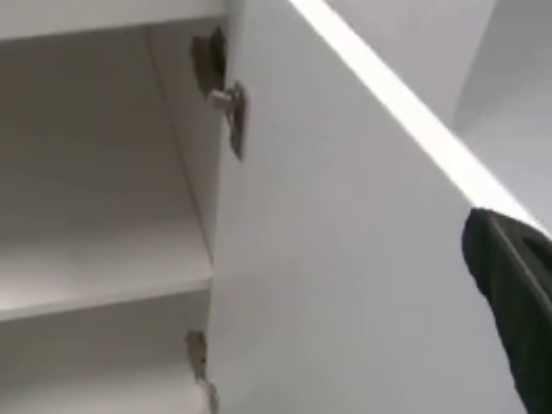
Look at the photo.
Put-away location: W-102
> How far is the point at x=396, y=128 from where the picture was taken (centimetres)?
The z-distance from the camera to the point at x=396, y=128 is 31.3 centimetres.
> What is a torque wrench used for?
It is used to tighten a bolt or nut to a set amount of turning force.
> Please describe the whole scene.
A white cupboard stands open, with its door swung out and plain shelf space showing on the left. Two metal hinges are visible where the door meets the side panel. A bright strip runs along the door's edge, and a black gripper finger shows at the right.
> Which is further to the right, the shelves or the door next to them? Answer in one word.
Door
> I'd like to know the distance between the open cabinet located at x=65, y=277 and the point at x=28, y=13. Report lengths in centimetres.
Going straight from the open cabinet located at x=65, y=277 to the point at x=28, y=13 covers 31.2 centimetres.
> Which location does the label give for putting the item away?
Location W-102
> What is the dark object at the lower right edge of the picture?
It looks like a black finger of the gripper.
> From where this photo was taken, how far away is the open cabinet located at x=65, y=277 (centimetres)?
The distance from the camera to the open cabinet located at x=65, y=277 is 62.3 centimetres.
